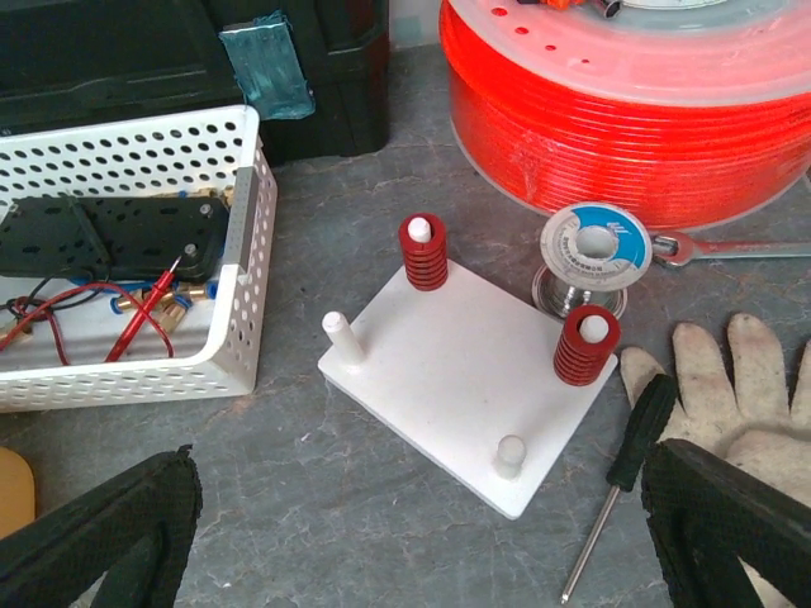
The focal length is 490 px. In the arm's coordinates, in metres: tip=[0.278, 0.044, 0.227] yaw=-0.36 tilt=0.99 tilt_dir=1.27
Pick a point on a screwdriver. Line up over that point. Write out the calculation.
Screwdriver: at (649, 418)
Spot straight below the gripper: (445, 544)
Offset right in the picture: about 0.121 m
Offset up in the picture: about 0.064 m
Picture right, in the arm's axes = (cos(yaw), sin(yaw)) = (cos(-0.36), sin(-0.36)) = (0.936, -0.352)
Picture up, in the arm's axes = (-sin(yaw), cos(yaw)) = (0.352, 0.936)
Move = offset right * picture right + offset up * picture up = 0.121 * (0.936, -0.352) + 0.064 * (0.352, 0.936) = (0.136, 0.017) m
Target = tip + move = (0.278, 0.044) + (0.136, 0.017) = (0.414, 0.061) m
Distance to move = sqrt(0.136^2 + 0.017^2) = 0.137 m
Lined up before moving (within 0.02 m)? 0.137 >= 0.02, so no
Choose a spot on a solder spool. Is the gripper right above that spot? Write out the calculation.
Solder spool: at (596, 246)
Spot straight below the gripper: (445, 544)
Offset right in the picture: about 0.099 m
Offset up in the picture: about 0.159 m
Picture right, in the arm's axes = (cos(yaw), sin(yaw)) = (cos(-0.36), sin(-0.36)) = (0.936, -0.352)
Picture up, in the arm's axes = (-sin(yaw), cos(yaw)) = (0.352, 0.936)
Move = offset right * picture right + offset up * picture up = 0.099 * (0.936, -0.352) + 0.159 * (0.352, 0.936) = (0.149, 0.114) m
Target = tip + move = (0.278, 0.044) + (0.149, 0.114) = (0.427, 0.158) m
Distance to move = sqrt(0.149^2 + 0.114^2) = 0.188 m
Lined up (within 0.02 m)? 0.188 >= 0.02, so no
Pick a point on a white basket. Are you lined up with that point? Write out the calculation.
White basket: at (209, 148)
Spot straight below the gripper: (445, 544)
Offset right in the picture: about -0.172 m
Offset up in the picture: about 0.273 m
Picture right, in the arm's axes = (cos(yaw), sin(yaw)) = (cos(-0.36), sin(-0.36)) = (0.936, -0.352)
Picture up, in the arm's axes = (-sin(yaw), cos(yaw)) = (0.352, 0.936)
Move = offset right * picture right + offset up * picture up = -0.172 * (0.936, -0.352) + 0.273 * (0.352, 0.936) = (-0.065, 0.316) m
Target = tip + move = (0.278, 0.044) + (-0.065, 0.316) = (0.213, 0.360) m
Distance to move = sqrt((-0.065)^2 + 0.316^2) = 0.323 m
Lined up (within 0.02 m)? 0.323 >= 0.02, so no
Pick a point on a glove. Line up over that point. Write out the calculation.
Glove: at (748, 424)
Spot straight below the gripper: (445, 544)
Offset right in the picture: about 0.181 m
Offset up in the picture: about 0.062 m
Picture right, in the arm's axes = (cos(yaw), sin(yaw)) = (cos(-0.36), sin(-0.36)) = (0.936, -0.352)
Picture up, in the arm's axes = (-sin(yaw), cos(yaw)) = (0.352, 0.936)
Move = offset right * picture right + offset up * picture up = 0.181 * (0.936, -0.352) + 0.062 * (0.352, 0.936) = (0.191, -0.006) m
Target = tip + move = (0.278, 0.044) + (0.191, -0.006) = (0.469, 0.038) m
Distance to move = sqrt(0.191^2 + (-0.006)^2) = 0.191 m
Lined up before moving (within 0.02 m)? 0.191 >= 0.02, so no
